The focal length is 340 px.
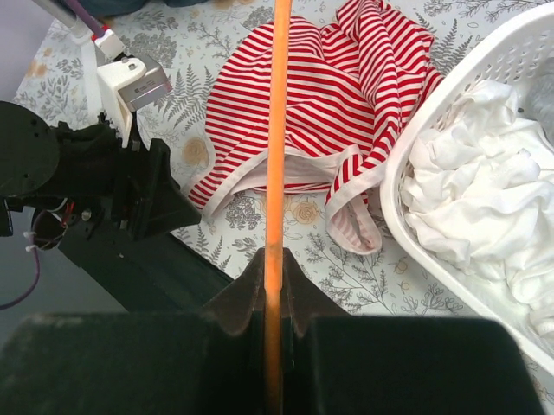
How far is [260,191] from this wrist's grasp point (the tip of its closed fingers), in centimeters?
28.0

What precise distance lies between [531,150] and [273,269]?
1.019 ft

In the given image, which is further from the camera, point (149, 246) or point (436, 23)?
point (149, 246)

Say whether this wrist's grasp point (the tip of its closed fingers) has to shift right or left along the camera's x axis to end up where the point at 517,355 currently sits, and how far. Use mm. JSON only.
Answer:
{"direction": "right", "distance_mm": 24}

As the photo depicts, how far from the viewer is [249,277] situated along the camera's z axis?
4.15 inches

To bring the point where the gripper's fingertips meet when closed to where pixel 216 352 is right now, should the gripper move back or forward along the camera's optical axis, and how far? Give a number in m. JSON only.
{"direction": "back", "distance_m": 0.109}

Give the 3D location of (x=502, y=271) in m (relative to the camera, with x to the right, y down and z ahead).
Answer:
(0.196, 0.053, 0.293)

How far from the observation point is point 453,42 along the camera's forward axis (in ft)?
1.204

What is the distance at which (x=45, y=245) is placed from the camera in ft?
1.832

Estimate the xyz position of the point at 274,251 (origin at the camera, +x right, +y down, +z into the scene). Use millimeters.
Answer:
(-1, 11, 97)

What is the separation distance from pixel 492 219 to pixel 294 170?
199mm

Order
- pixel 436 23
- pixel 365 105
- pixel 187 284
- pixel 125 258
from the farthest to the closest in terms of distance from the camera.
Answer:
pixel 125 258
pixel 187 284
pixel 436 23
pixel 365 105

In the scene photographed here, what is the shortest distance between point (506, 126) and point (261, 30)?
296 mm

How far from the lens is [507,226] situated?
10.93 inches

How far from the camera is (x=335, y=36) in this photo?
38.2cm

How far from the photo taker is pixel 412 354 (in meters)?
0.031

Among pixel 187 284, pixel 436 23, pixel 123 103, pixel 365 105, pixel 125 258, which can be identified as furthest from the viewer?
pixel 125 258

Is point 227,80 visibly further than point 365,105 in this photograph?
Yes

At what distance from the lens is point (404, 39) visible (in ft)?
1.074

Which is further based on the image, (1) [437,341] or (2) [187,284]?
(2) [187,284]

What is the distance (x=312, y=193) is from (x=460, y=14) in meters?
0.255

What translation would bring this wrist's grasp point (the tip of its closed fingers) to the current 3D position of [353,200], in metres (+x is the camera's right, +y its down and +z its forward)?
(0.074, -0.030, 0.175)

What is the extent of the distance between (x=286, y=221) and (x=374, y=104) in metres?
0.170

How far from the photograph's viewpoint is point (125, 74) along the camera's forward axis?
0.885 ft

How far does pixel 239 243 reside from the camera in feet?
1.392

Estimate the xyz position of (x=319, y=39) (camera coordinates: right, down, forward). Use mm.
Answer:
(47, -192, 377)

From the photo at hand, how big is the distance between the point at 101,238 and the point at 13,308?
0.219 meters
